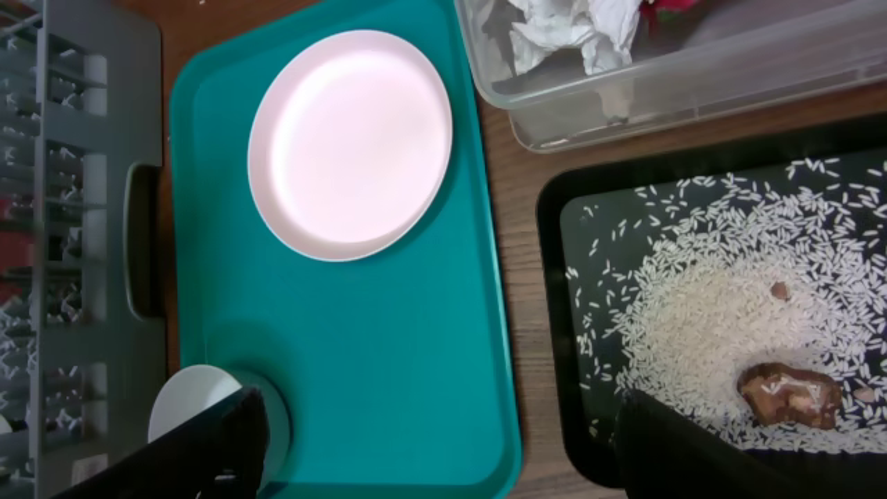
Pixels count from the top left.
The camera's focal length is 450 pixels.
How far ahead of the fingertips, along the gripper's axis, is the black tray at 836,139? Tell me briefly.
About 0.184 m.
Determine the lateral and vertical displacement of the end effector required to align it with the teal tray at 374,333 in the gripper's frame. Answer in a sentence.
It's 0.053 m to the left and 0.138 m down in the gripper's frame.
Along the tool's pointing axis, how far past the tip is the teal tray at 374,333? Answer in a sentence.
I'd say 0.223 m.
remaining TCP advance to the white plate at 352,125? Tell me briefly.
Something like 0.309 m.
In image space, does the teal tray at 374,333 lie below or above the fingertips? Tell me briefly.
In the picture, the teal tray at 374,333 is above the fingertips.
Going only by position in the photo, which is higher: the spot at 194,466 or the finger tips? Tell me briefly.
In the photo, the finger tips appear higher than the spot at 194,466.
